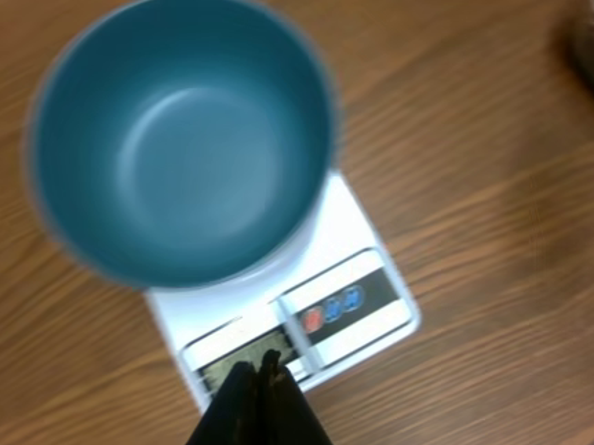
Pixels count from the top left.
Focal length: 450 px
The camera sees the spot at pixel (437, 356) at a depth of 30.5 cm.
The z-distance from the camera to the spot at pixel (473, 382) is 30.1 cm.
The segment joining the spot at pixel (437, 356) and the spot at pixel (374, 346) has a length of 4.7 cm.
The vector from the spot at pixel (73, 320) to the spot at pixel (121, 372) has a length of 5.3 cm.
